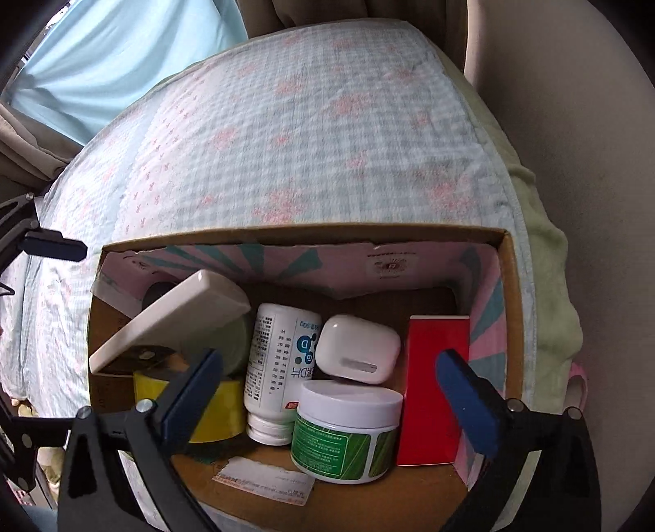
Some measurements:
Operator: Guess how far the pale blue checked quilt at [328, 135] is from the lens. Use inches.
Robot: 9.8in
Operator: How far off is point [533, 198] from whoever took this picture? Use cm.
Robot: 20.7cm
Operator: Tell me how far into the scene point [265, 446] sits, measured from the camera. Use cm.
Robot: 16.8cm
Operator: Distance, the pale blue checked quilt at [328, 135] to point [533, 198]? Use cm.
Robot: 25.0cm
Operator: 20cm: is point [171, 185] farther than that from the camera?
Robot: Yes
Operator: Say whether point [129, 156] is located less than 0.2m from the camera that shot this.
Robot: No
